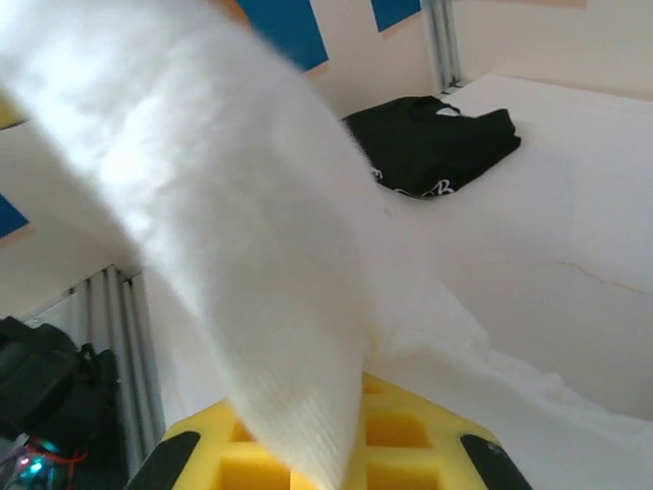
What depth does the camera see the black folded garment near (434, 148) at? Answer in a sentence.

In camera coordinates, the black folded garment near (434, 148) has a depth of 50.4 cm.

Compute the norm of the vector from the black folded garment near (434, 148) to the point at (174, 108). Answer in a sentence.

Measured point to point, the black folded garment near (434, 148) and the point at (174, 108) are 47.8 cm apart.

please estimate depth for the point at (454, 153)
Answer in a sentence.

The estimated depth of the point at (454, 153) from the camera is 50.4 cm.

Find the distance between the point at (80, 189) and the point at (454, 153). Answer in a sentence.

Between the point at (80, 189) and the point at (454, 153), the distance is 53.6 cm.

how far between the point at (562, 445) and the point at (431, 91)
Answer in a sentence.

The straight-line distance between the point at (562, 445) and the point at (431, 91) is 71.0 cm.

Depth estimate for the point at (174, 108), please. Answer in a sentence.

Looking through the camera, the point at (174, 108) is about 6.6 cm away.

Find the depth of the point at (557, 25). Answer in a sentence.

From the viewpoint of this photo, the point at (557, 25) is 57.6 cm away.

